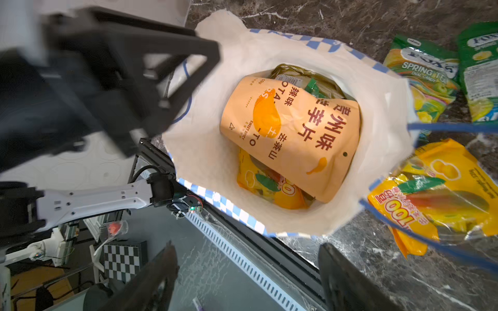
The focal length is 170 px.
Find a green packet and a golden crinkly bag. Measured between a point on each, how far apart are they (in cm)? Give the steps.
Green packet: at (422, 62), depth ≈ 30.0 cm
Golden crinkly bag: at (296, 131), depth ≈ 32.3 cm
Offset in the image plane ≈ 23.8 cm
Depth offset = 32.3 − 30.0 = 2.3 cm
Total distance = √(offset in the image plane² + depth offset²) = √(23.8² + 2.3²) = 23.9 cm
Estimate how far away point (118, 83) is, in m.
0.106
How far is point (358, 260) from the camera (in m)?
0.365
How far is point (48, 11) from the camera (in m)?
0.425
